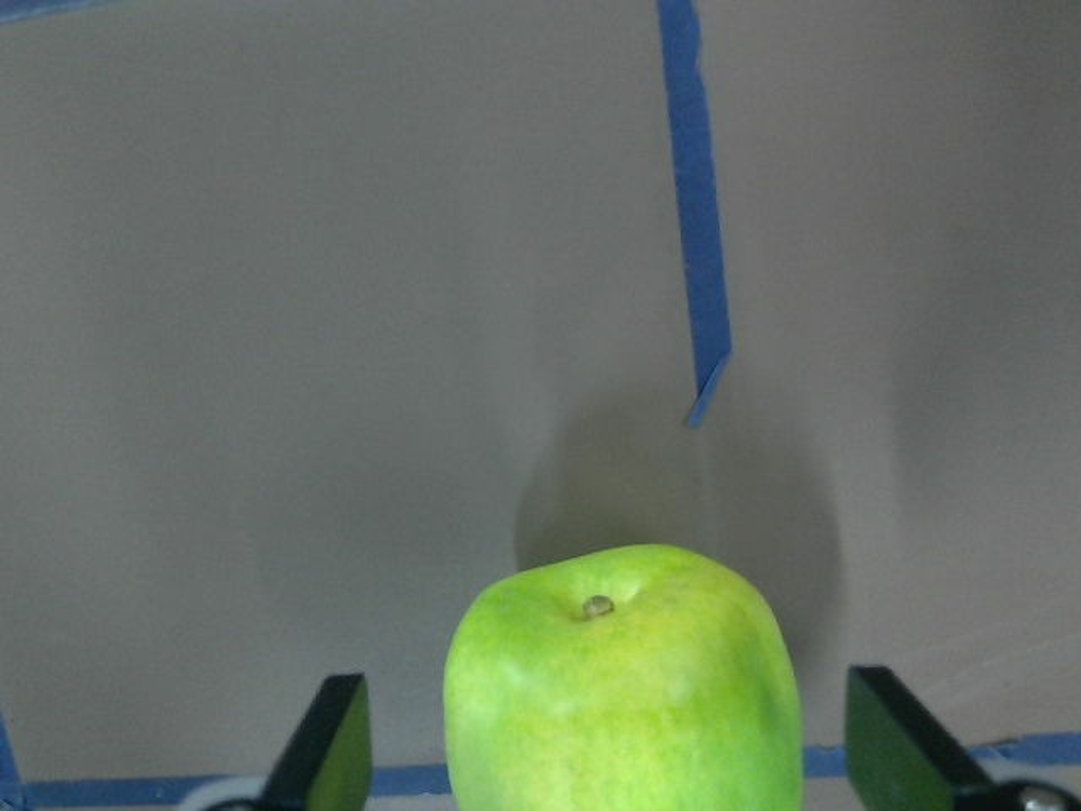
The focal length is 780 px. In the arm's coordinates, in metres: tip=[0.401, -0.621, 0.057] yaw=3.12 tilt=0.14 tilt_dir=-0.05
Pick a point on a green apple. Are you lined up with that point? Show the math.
Green apple: pixel (617, 680)
Where the gripper would land: (602, 688)
Gap right in the image ≈ 0.003 m
Gap up in the image ≈ 0.001 m
Image right, in the arm's axes = (cos(yaw), sin(yaw)) = (cos(3.12), sin(3.12)) = (-1.000, 0.022)
Image up, in the arm's axes = (-sin(yaw), cos(yaw)) = (-0.022, -1.000)
Move = gap right × image right + gap up × image up = 0.003 × (-1.000, 0.022) + 0.001 × (-0.022, -1.000) = (-0.003, -0.001) m
Goal = tip + move = (0.401, -0.621) + (-0.003, -0.001) = (0.398, -0.622) m
Distance to move = √((-0.003)² + (-0.001)²) = 0.003 m
Lined up (within 0.02 m)? 0.003 < 0.02, so yes
